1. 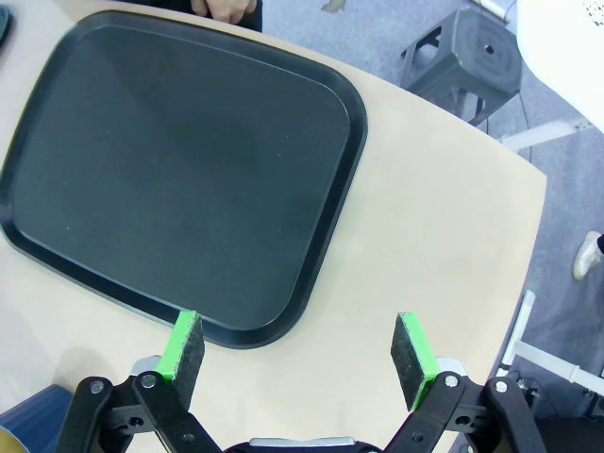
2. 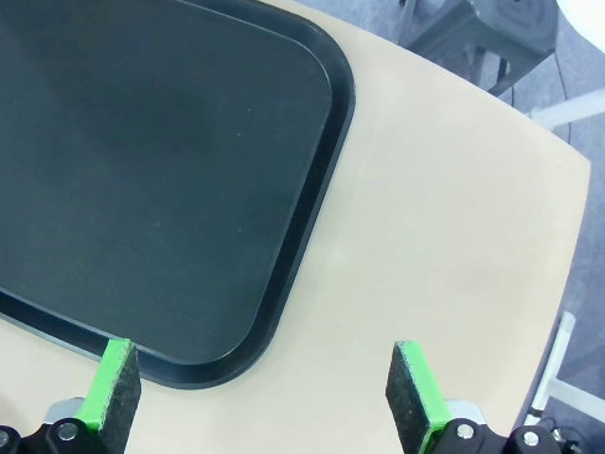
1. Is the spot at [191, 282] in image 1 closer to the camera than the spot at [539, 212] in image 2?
Yes.
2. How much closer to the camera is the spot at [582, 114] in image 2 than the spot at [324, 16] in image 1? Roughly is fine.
470 mm.
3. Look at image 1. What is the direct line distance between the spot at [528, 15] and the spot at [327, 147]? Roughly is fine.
About 382 mm.
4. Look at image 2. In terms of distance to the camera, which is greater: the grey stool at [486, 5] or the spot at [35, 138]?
The grey stool at [486, 5].
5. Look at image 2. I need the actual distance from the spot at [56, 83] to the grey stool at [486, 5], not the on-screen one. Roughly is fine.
About 936 mm.
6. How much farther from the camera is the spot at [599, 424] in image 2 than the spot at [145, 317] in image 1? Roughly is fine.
1135 mm.
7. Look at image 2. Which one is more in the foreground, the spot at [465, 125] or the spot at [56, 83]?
The spot at [56, 83].
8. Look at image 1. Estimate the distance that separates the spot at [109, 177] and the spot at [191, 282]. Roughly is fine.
About 127 mm.
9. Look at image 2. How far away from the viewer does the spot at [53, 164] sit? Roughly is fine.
About 277 mm.
